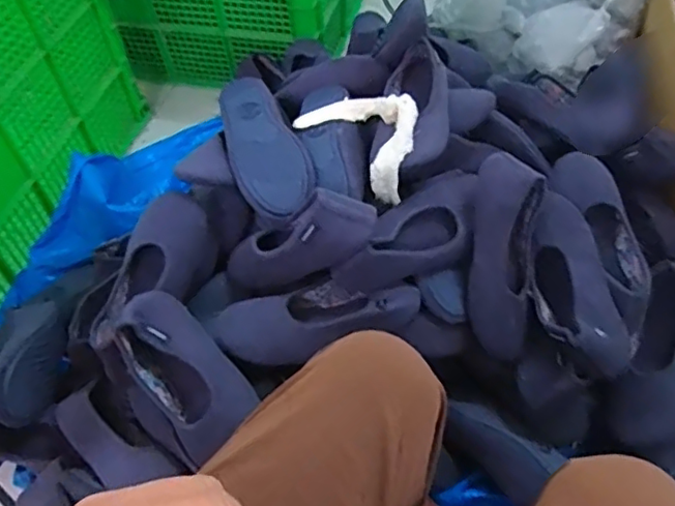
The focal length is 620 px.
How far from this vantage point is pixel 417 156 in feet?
2.57

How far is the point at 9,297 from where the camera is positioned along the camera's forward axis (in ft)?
3.44

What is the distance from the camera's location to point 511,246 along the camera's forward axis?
31.04 inches

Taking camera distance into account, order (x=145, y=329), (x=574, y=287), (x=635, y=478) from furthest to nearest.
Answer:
(x=574, y=287) > (x=145, y=329) > (x=635, y=478)

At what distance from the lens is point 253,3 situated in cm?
124.7

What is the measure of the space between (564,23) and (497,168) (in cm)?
64.3

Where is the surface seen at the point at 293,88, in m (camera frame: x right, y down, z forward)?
(-0.068, -0.256, 0.956)

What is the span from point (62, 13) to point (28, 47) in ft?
0.32

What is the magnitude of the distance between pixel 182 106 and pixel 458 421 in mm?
938

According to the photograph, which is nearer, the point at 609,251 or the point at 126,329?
the point at 126,329

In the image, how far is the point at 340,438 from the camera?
41.3cm

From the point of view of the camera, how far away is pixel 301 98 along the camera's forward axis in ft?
3.09

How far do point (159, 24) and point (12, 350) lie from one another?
32.25 inches

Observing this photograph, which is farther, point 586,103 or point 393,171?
point 586,103

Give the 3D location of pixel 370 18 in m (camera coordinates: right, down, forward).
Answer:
(0.062, -0.446, 1.169)

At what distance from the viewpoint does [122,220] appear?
1122 millimetres

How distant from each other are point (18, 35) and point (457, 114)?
0.72m

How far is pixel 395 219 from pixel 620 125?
1.827 ft

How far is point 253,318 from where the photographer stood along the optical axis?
2.524ft

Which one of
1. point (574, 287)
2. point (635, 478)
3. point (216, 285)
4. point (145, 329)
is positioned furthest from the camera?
point (216, 285)

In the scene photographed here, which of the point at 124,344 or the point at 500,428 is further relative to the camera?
the point at 500,428

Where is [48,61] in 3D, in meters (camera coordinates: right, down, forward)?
(-0.510, -0.337, 1.084)

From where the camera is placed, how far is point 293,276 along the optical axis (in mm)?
769
